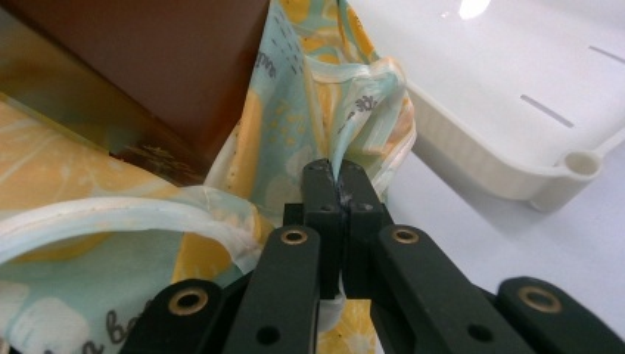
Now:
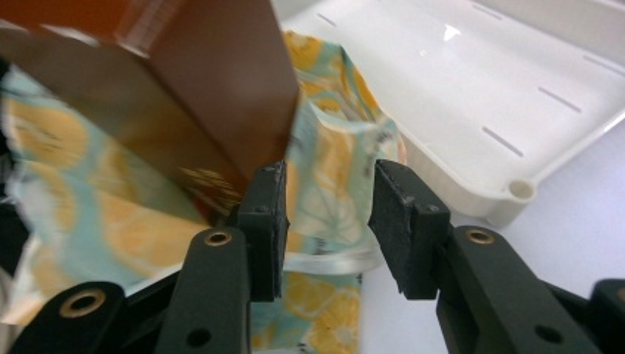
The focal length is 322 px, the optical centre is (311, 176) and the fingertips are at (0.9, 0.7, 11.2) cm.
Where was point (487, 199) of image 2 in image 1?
[535, 177]
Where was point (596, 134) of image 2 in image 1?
out of view
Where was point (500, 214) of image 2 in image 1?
[550, 195]
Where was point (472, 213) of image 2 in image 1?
[512, 194]
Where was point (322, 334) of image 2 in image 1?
[332, 342]
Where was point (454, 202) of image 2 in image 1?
[490, 182]
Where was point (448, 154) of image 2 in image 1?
[481, 126]
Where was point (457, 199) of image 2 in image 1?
[495, 178]
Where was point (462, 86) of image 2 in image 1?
[493, 49]
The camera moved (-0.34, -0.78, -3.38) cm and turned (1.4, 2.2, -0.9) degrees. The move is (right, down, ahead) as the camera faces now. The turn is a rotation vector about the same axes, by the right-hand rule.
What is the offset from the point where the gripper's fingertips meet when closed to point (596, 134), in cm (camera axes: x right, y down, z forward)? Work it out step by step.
Match in image 1: out of view, so can't triangulate
Estimated depth ≈ 19.4 cm
Right of the camera ≈ 17.4 cm
Down from the camera ≈ -2.5 cm
Offset = (right, down, depth) - fingertips = (17.4, -2.5, 19.4) - (0.9, 0.7, 11.2) = (16.5, -3.2, 8.2) cm
Would closing now pinch that exact spot? no
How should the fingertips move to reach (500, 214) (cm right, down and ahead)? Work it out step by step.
Match in image 1: (550, 195)
Lens distortion: small
Without the rotation = (550, 195) rotated by (-1.4, -2.2, 0.9) degrees = (531, 206)
Shift in x = 531 - 500 = 31 px
Pixels from centre = 531 - 311 = 220 px
Depth = (focal length * move right - pixels from centre * move ahead) / shift = (322 * (-0.34) - 220 * (-3.38)) / 31 = (-109.48 - (-743.6)) / 31 = 634.12 / 31 = 20.5 cm
Right of the camera = (x - centre x) * depth / focal length = (500 - 311) * 20.5 / 322 = 12.0 cm
Down from the camera = (y - centre y) * depth / focal length = (214 - 176) * 20.5 / 322 = 2.4 cm
Offset = (right, down, depth) - fingertips = (12.0, 2.4, 20.5) - (0.9, 0.7, 11.2) = (11.1, 1.7, 9.3) cm
Would closing now pinch that exact spot? no
